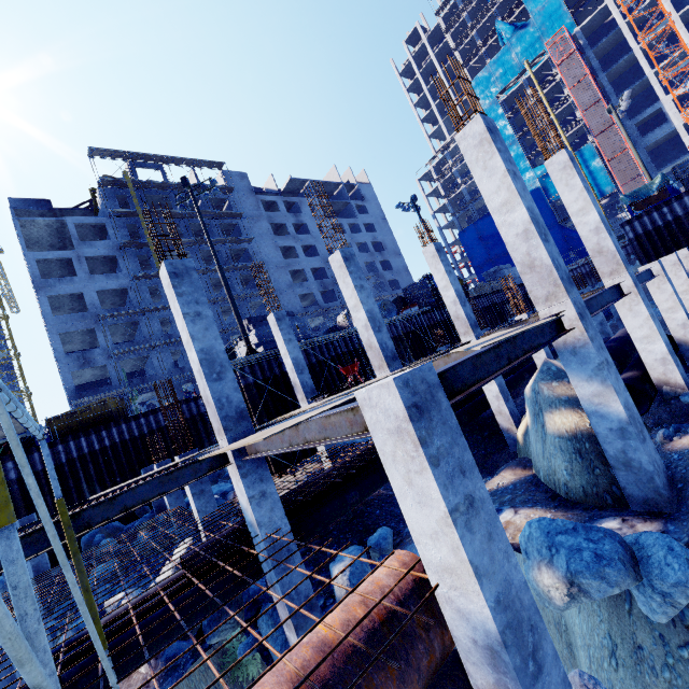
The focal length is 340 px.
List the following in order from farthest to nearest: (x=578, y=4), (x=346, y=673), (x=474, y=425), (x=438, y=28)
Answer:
(x=438, y=28)
(x=578, y=4)
(x=474, y=425)
(x=346, y=673)

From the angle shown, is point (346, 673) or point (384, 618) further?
point (384, 618)

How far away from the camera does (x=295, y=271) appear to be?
5462cm

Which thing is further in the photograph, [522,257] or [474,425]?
[474,425]

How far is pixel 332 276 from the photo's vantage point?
2196 inches

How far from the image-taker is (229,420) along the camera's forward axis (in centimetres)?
709

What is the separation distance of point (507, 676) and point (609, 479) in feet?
19.4

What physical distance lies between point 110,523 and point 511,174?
23264 mm

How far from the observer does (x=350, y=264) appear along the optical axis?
10.6 meters

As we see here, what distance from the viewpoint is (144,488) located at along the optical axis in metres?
6.14

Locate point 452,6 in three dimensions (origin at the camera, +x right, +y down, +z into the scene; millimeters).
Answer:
(20669, -64476, 65812)

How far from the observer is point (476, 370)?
4.38 metres

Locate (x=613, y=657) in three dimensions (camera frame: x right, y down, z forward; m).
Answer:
(3.04, 3.54, 3.90)

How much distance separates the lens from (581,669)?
387 centimetres

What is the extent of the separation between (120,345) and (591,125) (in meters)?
67.4

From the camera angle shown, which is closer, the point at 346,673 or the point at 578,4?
the point at 346,673

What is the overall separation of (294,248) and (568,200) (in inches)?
1941

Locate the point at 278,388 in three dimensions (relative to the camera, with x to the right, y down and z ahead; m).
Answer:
(-3.53, 2.33, 18.39)

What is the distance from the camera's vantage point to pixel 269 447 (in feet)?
20.3

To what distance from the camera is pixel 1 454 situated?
1811 cm

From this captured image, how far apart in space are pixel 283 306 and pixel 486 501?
47.2 meters

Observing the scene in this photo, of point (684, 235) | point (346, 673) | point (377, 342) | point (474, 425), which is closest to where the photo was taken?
point (346, 673)

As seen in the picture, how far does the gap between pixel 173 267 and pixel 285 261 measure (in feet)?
151
